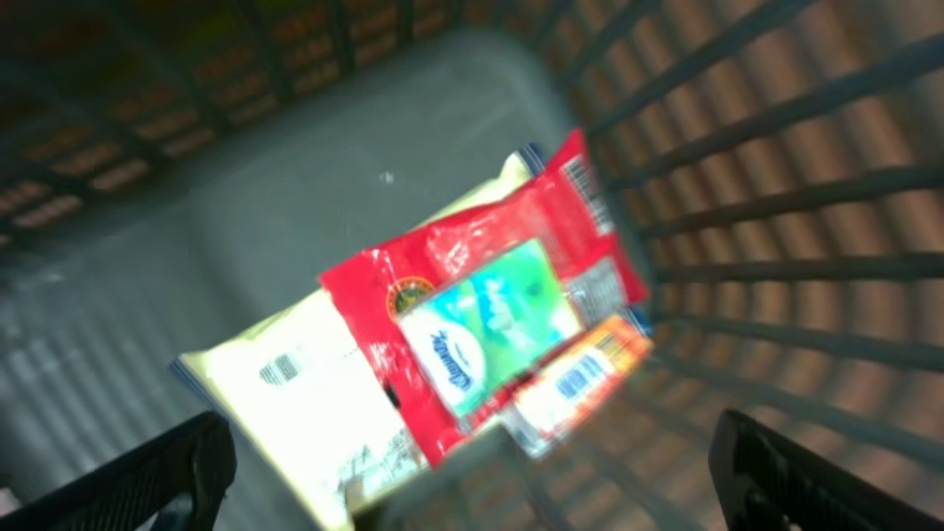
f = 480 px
<question>I'd like the distance from the camera to the packet at pixel [562, 396].
A: 0.12 metres B: 0.42 metres C: 0.23 metres</question>
<answer>C: 0.23 metres</answer>
<question>Please tell me how long the packet at pixel [562, 396] is.
A: 0.08 metres B: 0.18 metres</question>
<answer>A: 0.08 metres</answer>
<question>The packet at pixel [562, 396] — how wide is it in reality (m)? Roughly is fine.</question>
<answer>0.03 metres</answer>
